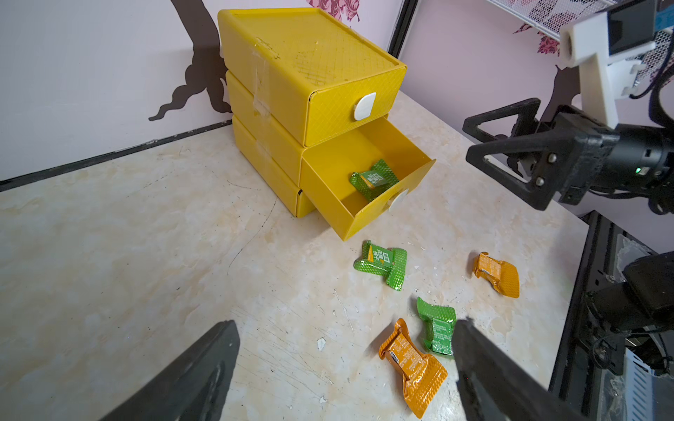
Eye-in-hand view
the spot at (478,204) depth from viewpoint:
0.545 metres.
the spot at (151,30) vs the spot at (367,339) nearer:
The spot at (367,339).
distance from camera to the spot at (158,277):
0.315 metres.
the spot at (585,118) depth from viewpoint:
0.215 metres.
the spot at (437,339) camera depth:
0.328 metres.
